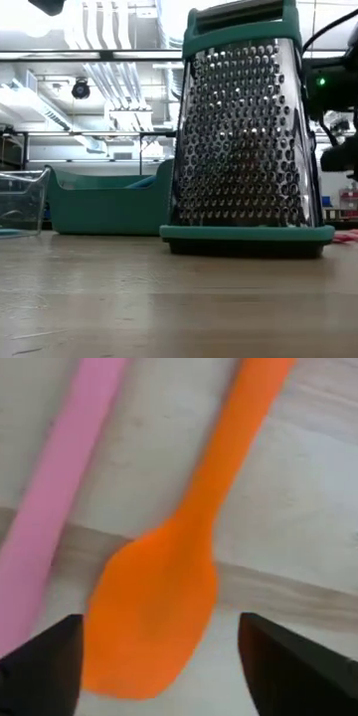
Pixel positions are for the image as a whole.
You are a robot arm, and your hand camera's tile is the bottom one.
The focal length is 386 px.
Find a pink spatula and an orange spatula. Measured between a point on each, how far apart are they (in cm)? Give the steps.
Pink spatula: pixel (42, 535), depth ≈ 11.2 cm
Orange spatula: pixel (164, 599), depth ≈ 12.1 cm
Offset in the image plane ≈ 4.1 cm
Depth offset = 12.1 - 11.2 = 0.9 cm
Distance = √(offset in the image plane² + depth offset²) = √(4.1² + 0.9²) = 4.2 cm
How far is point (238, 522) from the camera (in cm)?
11.5
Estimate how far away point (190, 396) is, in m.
0.100
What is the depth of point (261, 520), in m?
0.115
